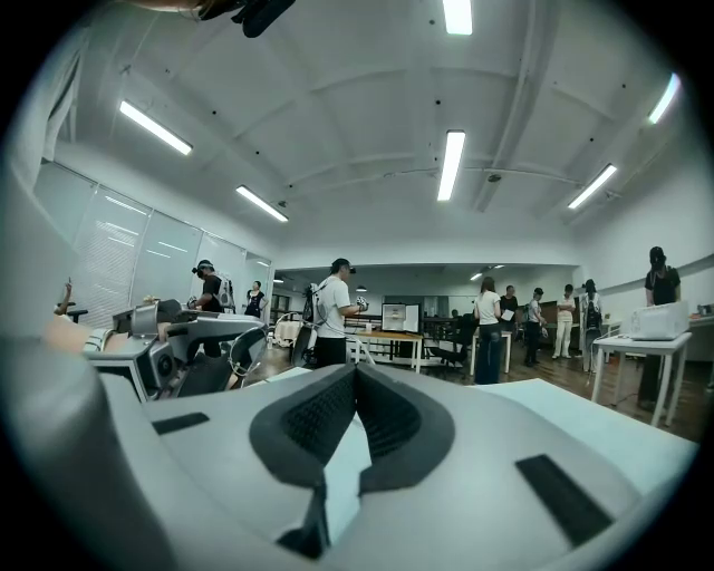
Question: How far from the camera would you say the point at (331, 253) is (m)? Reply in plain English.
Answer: Along the camera's viewing axis, the point at (331, 253) is 4.22 m out.

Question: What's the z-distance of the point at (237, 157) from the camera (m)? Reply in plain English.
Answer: The distance from the camera to the point at (237, 157) is 2.42 m.

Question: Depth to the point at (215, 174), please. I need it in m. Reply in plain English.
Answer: The point at (215, 174) appears at a camera distance of 2.66 m.

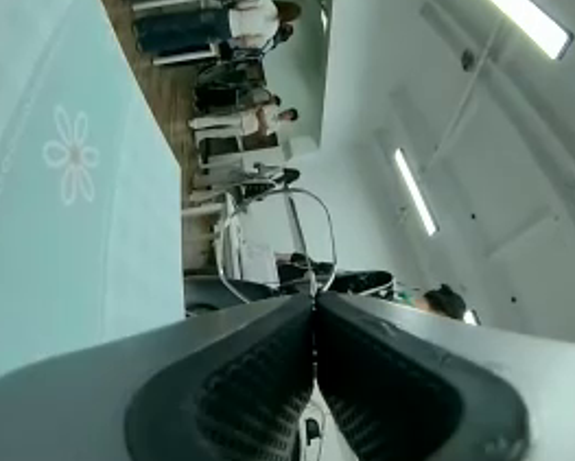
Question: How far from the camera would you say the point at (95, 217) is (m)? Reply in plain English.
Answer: Along the camera's viewing axis, the point at (95, 217) is 0.50 m out.

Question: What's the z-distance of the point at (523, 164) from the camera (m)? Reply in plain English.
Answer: The distance from the camera to the point at (523, 164) is 2.80 m.

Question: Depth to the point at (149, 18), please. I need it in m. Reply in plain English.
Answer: The point at (149, 18) appears at a camera distance of 2.34 m.

